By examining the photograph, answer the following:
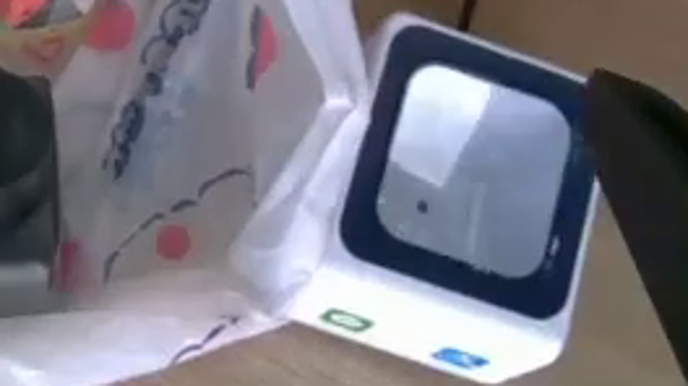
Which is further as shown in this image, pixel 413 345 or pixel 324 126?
pixel 413 345

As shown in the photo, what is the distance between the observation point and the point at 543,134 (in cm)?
33.1

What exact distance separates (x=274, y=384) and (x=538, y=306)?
0.11 meters

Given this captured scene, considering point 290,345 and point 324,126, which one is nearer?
point 324,126

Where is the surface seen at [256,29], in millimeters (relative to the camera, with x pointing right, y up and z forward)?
(-32, 59, 306)

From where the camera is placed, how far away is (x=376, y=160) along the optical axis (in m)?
0.31

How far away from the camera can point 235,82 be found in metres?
0.34

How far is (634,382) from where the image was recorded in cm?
39.6

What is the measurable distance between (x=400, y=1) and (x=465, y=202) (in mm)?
133

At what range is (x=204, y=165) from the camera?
338 mm

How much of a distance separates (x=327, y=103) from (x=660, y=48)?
0.805 ft

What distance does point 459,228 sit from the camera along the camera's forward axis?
319 millimetres

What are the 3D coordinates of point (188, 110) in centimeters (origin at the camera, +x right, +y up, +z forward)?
(-6.4, 3.4, 34.6)

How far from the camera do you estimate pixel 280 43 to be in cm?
29.7

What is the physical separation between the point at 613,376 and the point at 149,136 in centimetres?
22.2

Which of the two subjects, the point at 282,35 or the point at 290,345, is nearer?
the point at 282,35

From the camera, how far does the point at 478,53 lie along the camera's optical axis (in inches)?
12.86

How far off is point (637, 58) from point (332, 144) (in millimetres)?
231

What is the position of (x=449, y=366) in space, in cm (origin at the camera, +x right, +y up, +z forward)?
(3.8, -6.6, 34.4)

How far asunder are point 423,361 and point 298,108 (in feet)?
0.39

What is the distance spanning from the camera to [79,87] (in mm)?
345
